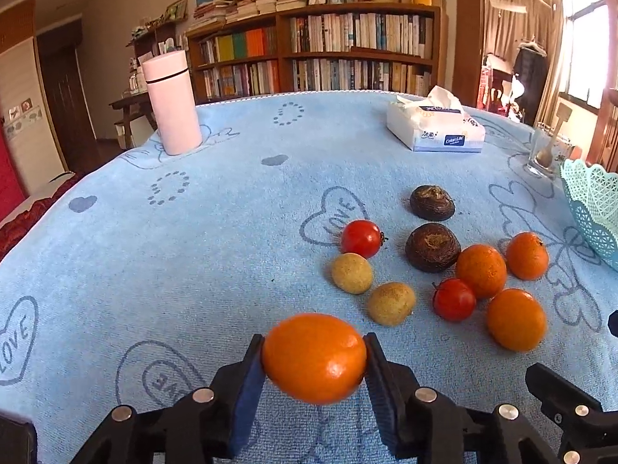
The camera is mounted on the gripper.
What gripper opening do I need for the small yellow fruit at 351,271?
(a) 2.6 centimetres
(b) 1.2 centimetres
(a)
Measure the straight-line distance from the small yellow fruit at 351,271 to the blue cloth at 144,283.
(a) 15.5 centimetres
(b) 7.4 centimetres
(a)
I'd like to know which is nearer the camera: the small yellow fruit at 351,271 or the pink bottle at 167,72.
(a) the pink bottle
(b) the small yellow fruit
(b)
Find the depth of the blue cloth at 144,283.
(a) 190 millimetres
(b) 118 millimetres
(a)
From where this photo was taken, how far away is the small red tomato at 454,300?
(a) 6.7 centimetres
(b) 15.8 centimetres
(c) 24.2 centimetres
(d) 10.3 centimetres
(b)
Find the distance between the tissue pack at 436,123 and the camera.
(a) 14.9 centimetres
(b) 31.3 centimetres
(b)
